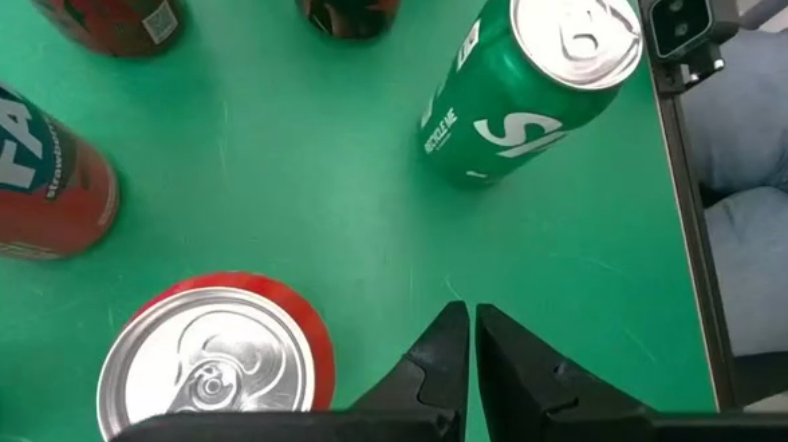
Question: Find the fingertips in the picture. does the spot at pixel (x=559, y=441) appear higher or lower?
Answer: Lower.

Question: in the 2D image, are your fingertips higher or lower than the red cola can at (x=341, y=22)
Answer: Lower.

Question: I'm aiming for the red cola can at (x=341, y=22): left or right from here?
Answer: Left.

